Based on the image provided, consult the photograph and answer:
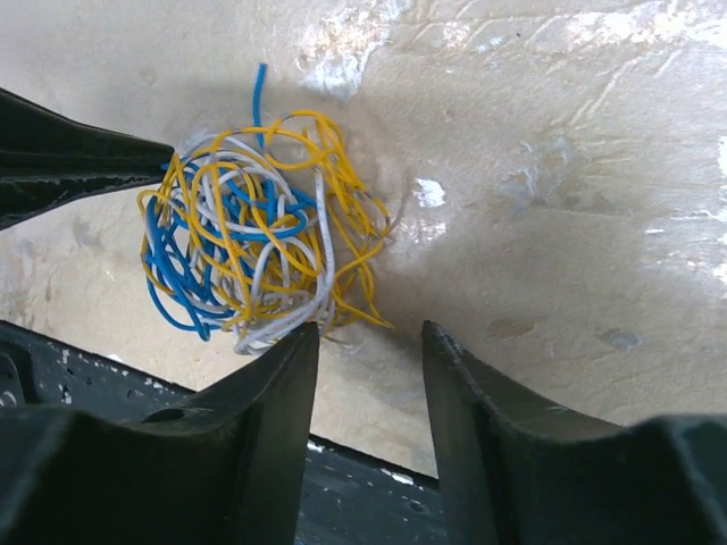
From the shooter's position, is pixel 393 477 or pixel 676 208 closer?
pixel 676 208

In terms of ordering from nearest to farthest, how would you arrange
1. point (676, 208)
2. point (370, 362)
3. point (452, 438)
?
point (452, 438)
point (676, 208)
point (370, 362)

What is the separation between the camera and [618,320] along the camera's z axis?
0.12m

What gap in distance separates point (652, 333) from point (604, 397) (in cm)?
2.5

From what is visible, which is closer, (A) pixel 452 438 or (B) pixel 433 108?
(A) pixel 452 438

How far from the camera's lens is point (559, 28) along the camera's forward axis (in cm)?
11.2

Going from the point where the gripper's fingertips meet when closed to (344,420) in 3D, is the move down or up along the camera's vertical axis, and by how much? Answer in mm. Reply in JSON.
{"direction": "down", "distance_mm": 40}

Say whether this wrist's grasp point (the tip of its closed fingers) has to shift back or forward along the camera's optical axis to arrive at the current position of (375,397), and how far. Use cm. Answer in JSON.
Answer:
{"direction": "forward", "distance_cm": 2.2}

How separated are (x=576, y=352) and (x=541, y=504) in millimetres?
92

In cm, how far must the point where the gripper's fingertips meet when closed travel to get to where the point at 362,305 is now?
1.5

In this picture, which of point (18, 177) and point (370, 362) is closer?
point (18, 177)

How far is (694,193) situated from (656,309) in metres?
0.03

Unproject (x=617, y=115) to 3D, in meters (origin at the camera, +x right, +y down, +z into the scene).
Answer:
(0.062, -0.042, 0.112)

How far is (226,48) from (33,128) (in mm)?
75

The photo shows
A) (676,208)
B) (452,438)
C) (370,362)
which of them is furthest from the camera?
(370,362)

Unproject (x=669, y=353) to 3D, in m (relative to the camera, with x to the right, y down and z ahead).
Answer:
(0.082, 0.020, 0.122)

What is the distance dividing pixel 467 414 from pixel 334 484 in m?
0.14

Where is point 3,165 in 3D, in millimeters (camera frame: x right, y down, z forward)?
(-84, -26, 100)

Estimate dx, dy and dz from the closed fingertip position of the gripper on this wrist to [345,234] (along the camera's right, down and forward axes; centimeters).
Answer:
(-0.8, -3.4, 0.6)

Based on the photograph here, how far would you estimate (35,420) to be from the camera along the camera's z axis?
1.32 inches

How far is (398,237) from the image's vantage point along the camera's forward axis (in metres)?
0.15

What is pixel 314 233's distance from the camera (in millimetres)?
150

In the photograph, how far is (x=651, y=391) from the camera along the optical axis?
0.416 ft

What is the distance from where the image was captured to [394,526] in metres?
0.18

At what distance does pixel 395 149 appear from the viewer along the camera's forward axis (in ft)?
0.46

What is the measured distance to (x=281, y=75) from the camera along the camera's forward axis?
0.15 metres

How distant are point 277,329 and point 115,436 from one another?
0.359ft
